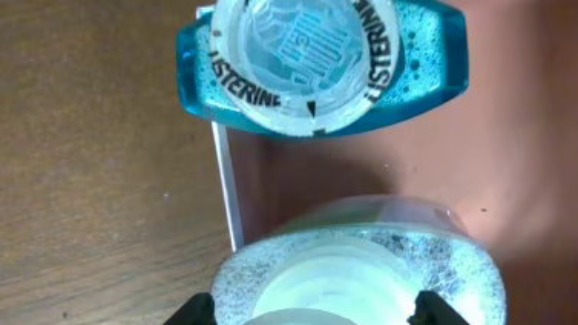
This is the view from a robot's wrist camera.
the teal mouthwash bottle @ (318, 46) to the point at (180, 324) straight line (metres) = 0.049
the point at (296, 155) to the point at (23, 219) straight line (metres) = 0.155
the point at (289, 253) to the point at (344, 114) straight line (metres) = 0.054
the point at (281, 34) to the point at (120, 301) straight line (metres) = 0.240
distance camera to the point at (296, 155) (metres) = 0.259
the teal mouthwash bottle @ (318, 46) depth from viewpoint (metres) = 0.079
